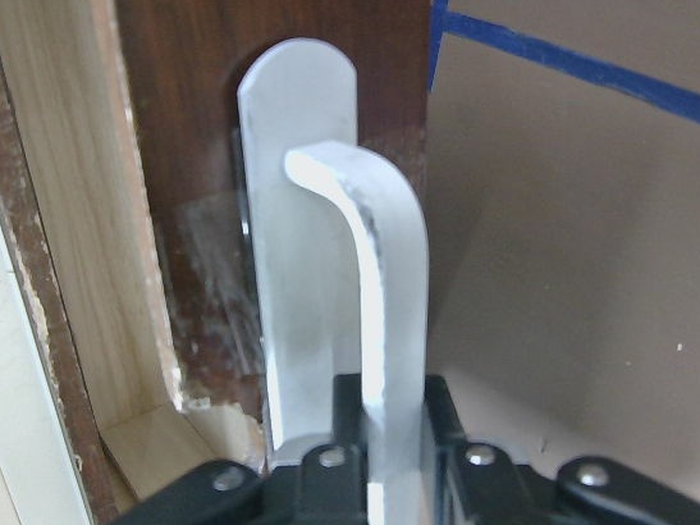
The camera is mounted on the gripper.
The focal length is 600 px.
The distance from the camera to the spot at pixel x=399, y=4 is 0.134 m.
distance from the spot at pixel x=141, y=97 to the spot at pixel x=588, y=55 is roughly 0.201 m
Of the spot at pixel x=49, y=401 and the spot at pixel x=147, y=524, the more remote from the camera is the spot at pixel x=49, y=401.
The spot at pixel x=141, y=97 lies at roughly 0.111 m from the camera.
